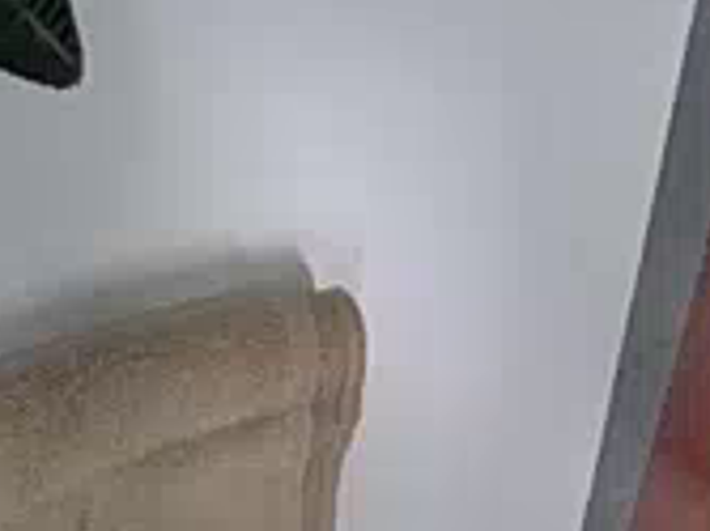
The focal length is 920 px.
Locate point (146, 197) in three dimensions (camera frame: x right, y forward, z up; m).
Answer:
(-0.066, 0.307, 0.021)

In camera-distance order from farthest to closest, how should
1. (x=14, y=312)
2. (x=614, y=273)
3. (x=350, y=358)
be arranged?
(x=614, y=273) > (x=350, y=358) > (x=14, y=312)

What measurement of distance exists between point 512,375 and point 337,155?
0.18 metres

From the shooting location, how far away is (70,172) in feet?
0.95

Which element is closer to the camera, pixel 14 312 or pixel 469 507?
pixel 14 312

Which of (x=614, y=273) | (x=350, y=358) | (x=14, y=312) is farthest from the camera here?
(x=614, y=273)

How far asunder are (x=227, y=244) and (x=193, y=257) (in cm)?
1.3

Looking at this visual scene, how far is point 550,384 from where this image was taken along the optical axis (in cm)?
49.6

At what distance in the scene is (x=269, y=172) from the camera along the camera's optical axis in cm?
32.9

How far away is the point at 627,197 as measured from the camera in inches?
17.92

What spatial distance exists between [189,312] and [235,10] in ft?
0.34

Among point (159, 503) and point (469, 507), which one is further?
point (469, 507)

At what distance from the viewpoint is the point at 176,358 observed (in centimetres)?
32.2

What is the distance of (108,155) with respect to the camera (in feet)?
0.96

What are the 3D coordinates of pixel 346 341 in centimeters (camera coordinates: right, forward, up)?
(-0.2, 37.1, -3.1)

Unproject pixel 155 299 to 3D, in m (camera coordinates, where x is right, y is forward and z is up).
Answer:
(-0.068, 0.326, -0.012)

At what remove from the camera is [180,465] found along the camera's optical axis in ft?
1.14

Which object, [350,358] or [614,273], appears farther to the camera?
[614,273]

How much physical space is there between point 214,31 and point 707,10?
5.847 feet

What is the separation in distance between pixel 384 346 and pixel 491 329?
0.218 feet

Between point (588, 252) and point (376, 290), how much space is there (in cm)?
13.3

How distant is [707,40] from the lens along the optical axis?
6.198 ft

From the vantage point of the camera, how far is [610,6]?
15.21 inches
